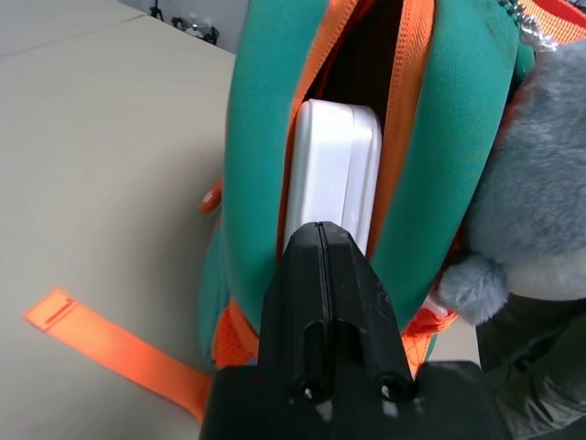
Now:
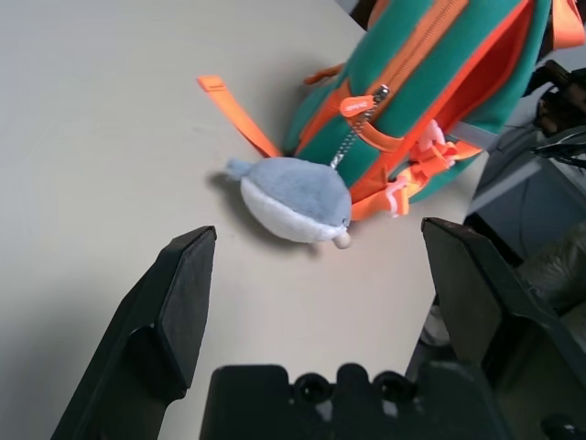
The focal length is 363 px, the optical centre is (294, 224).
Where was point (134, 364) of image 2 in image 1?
on the gripper
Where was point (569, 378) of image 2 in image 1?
on the gripper
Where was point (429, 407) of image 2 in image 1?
on the gripper
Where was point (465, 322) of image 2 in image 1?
on the gripper
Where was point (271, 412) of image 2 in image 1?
on the gripper
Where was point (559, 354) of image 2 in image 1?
on the gripper
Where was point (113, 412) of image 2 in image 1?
on the gripper
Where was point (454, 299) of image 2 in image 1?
on the gripper
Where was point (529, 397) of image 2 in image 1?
on the gripper
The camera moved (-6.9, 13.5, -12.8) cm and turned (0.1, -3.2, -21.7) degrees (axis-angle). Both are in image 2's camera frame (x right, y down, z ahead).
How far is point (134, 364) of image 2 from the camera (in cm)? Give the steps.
Same point in image 1: it moves with the camera, so can't triangulate
Estimated depth ≈ 7.8 cm
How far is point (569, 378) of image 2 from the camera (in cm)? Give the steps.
Same point in image 1: it moves with the camera, so can't triangulate
Estimated depth ≈ 6.6 cm
